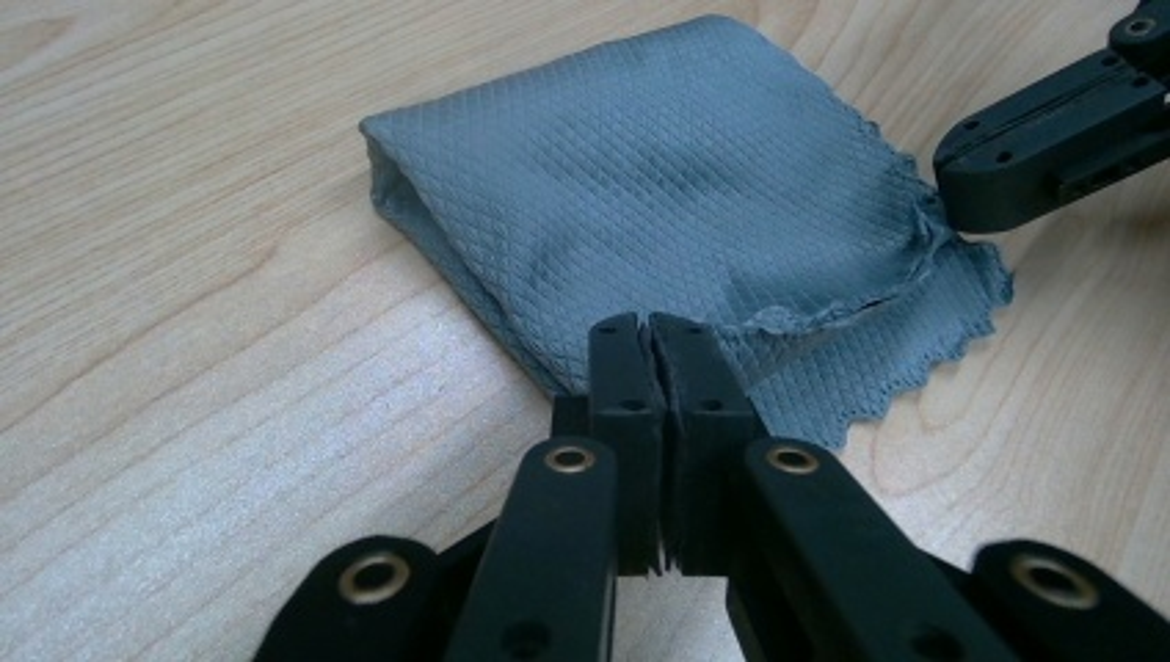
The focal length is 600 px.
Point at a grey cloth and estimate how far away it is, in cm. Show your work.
Position in the image: (655, 175)
Edge pixels: (535, 70), (862, 418)
Span in the image = sqrt((862 - 535)^2 + (418 - 70)^2) = 478 px
Physical span ≈ 10.2 cm
Depth = focal length * physical span / span in the image = 600 * 10.2 / 478 = 12.8 cm
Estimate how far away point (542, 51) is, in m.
0.178
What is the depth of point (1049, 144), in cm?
12.2
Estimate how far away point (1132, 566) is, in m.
0.126
